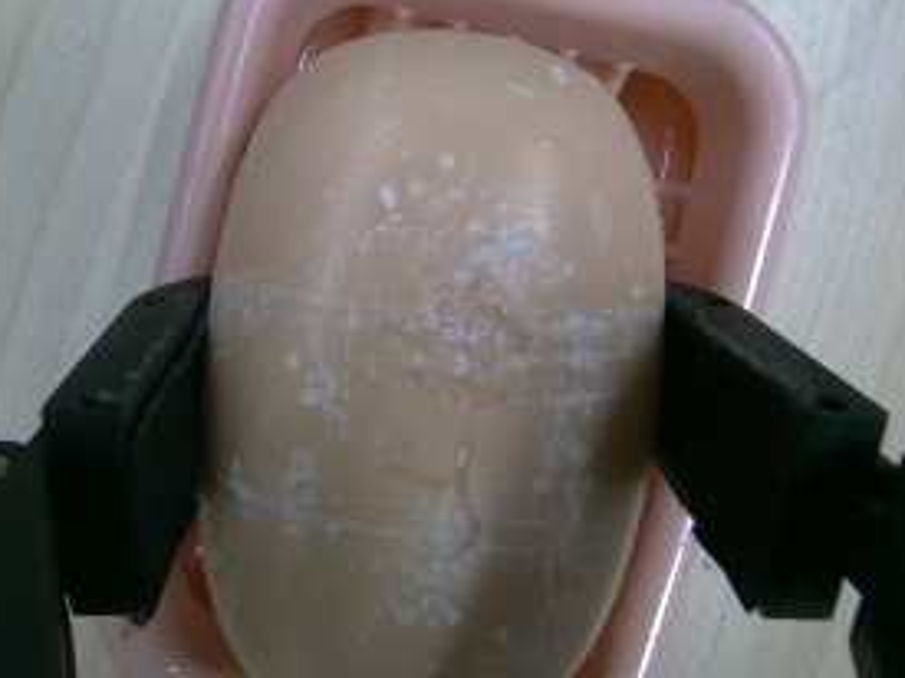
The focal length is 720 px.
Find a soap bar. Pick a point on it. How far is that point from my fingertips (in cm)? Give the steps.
Where the fingertips would meet: at (423, 330), depth ≈ 11.4 cm
Soap bar: at (439, 334), depth ≈ 7.5 cm
Ahead = object depth - fingertip depth = 7.5 - 11.4 = -3.9 cm
Right of the fingertips ≈ -0.2 cm
Down from the fingertips ≈ -0.2 cm
Total distance = sqrt(ahead^2 + right^2 + down^2) = sqrt((-3.9)^2 + (-0.2)^2 + (-0.2)^2) = 3.9 cm
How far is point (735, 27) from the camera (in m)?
0.103
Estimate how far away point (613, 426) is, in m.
0.080
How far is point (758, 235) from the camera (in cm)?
10.6
